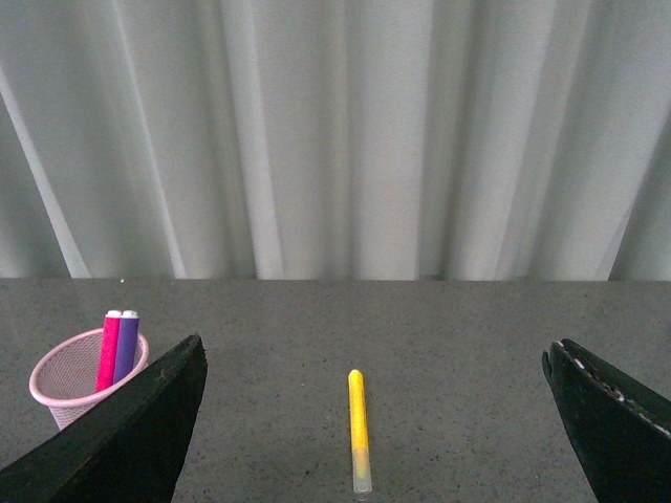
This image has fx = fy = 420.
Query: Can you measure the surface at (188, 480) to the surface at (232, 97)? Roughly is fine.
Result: That's roughly 44 cm.
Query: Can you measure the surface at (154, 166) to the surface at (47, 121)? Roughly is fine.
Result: That's roughly 15 cm.
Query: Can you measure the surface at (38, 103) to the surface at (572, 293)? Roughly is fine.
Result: That's roughly 77 cm.
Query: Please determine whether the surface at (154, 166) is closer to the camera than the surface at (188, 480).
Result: No
